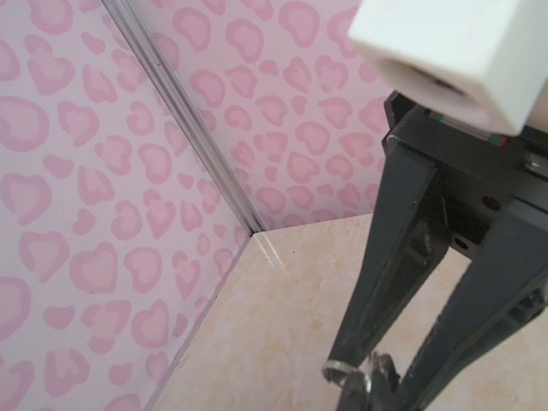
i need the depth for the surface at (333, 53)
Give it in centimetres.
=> 63.6 centimetres
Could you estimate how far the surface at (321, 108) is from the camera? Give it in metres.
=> 0.706 metres
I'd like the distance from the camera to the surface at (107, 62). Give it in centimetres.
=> 70.6 centimetres
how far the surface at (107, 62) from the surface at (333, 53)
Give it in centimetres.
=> 38.1 centimetres
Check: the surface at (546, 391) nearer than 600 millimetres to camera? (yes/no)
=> Yes
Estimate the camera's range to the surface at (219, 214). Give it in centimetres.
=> 86.5 centimetres
